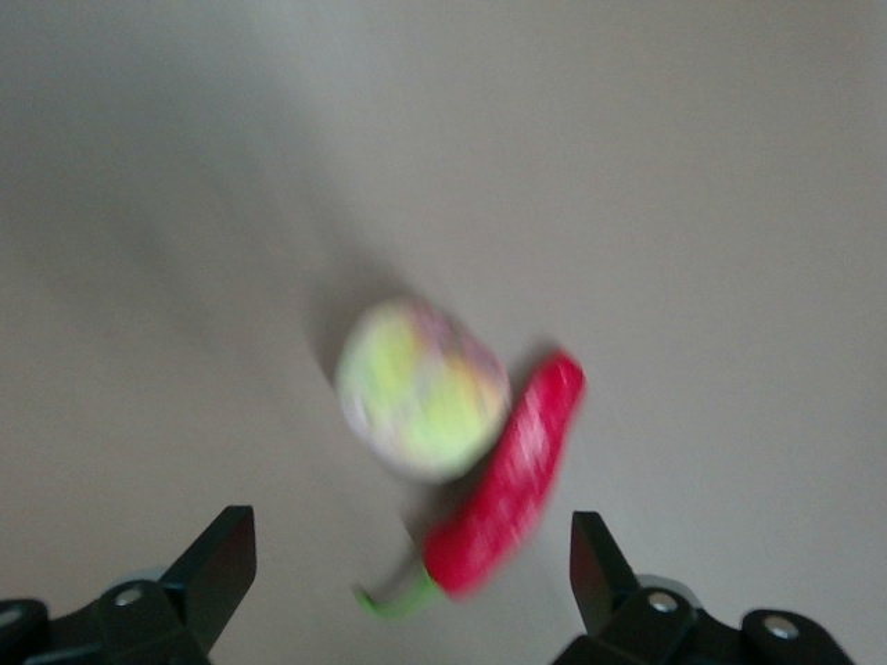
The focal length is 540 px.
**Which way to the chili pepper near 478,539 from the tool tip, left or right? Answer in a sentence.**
From the hand's current position, the chili pepper near 478,539 is to the right.

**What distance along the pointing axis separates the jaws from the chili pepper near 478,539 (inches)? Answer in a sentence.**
Only counting the approach direction, the chili pepper near 478,539 is forward of the fingertip plane by 3.6 in.

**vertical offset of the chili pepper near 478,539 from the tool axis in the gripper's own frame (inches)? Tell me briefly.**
The gripper should go 1.7 in down.

